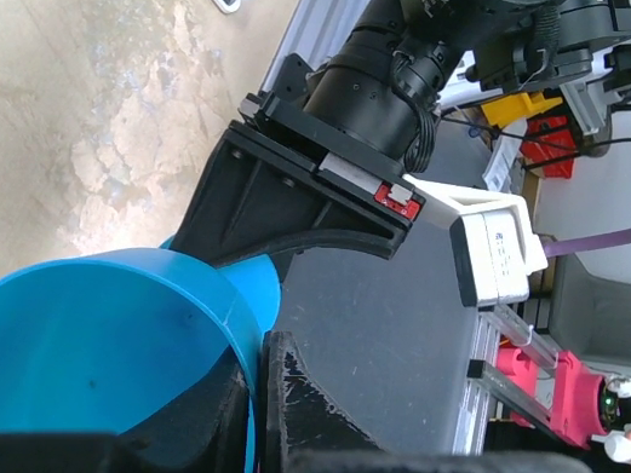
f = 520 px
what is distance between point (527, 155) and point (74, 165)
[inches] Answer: 88.0 in.
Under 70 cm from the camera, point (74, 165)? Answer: Yes.
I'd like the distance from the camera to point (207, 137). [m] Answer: 0.519 m.
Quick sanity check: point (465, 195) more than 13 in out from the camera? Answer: No.
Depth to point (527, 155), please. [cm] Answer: 232.9 cm.
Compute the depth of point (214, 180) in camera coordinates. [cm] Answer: 25.9 cm.
